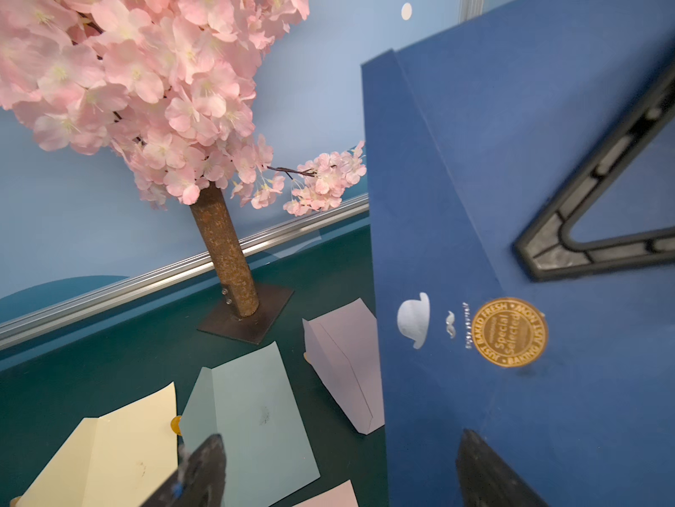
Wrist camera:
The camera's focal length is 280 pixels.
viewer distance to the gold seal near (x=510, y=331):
0.094 m
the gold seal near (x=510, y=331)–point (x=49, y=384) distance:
0.671 m
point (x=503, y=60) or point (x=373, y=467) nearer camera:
point (x=503, y=60)
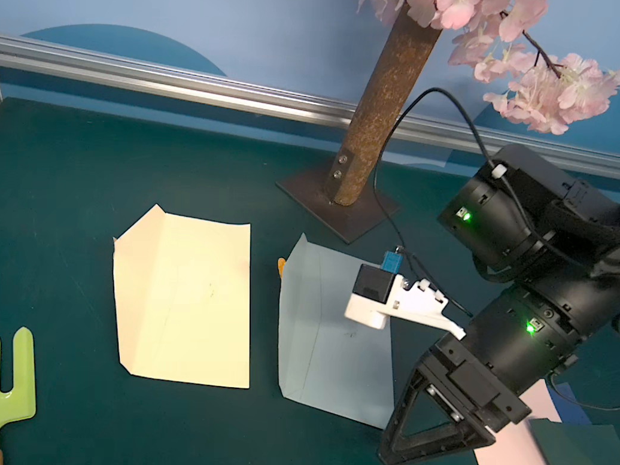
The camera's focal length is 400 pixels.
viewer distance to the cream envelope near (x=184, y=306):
0.395 m
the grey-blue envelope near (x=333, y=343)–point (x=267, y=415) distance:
0.107 m
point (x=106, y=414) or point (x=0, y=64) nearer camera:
point (x=106, y=414)
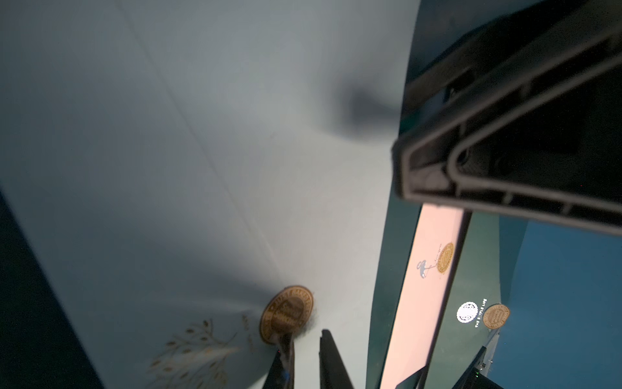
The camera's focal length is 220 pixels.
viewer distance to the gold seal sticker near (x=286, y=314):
0.085 m
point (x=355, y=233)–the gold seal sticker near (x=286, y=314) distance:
0.043 m
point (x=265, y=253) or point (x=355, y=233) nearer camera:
point (x=265, y=253)
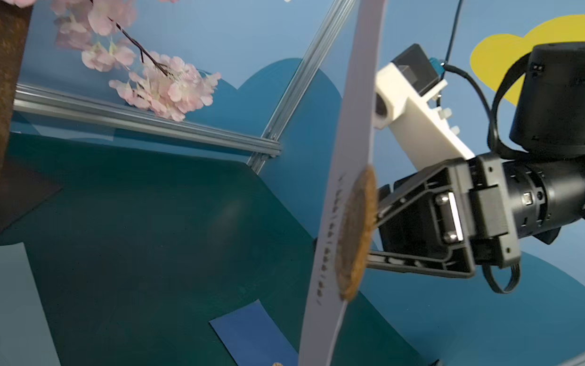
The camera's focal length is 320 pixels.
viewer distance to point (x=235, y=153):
0.864 m
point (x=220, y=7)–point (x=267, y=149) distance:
0.344 m
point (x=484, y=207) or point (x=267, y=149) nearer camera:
point (x=484, y=207)
